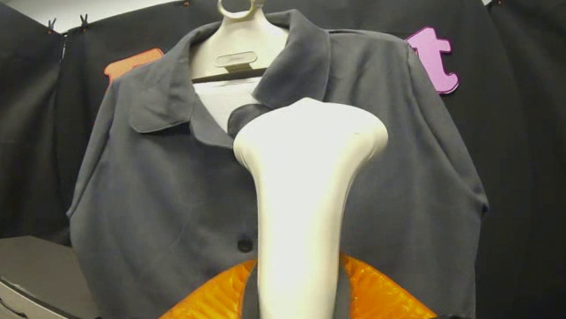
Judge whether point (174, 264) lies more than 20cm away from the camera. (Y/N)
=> Y
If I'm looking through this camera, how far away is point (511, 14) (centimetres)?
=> 82.6cm
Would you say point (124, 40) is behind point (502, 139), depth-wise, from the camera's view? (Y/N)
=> Y
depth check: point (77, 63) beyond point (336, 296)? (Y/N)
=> Y
